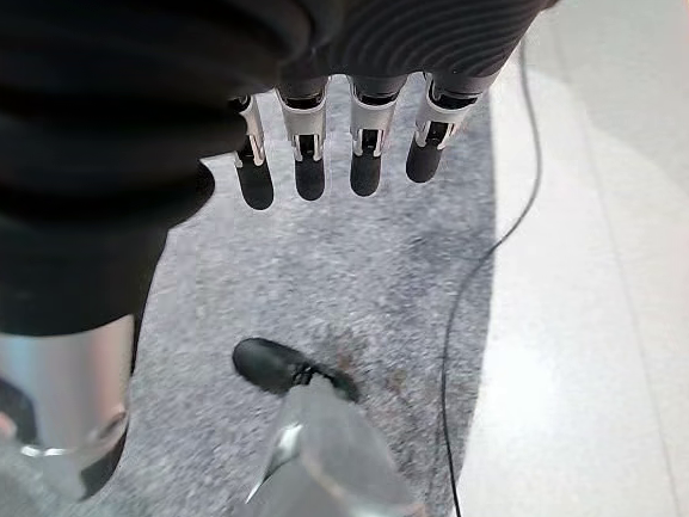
In the real scene, the spot at (252, 122) and the spot at (586, 429) are separated by 69.6 cm, point to point.
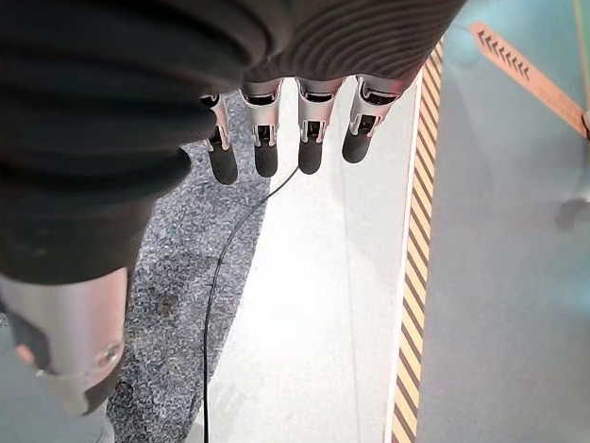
In the real scene, the spot at (366, 257) and the spot at (318, 21) are separated by 74.2 cm, point to point.
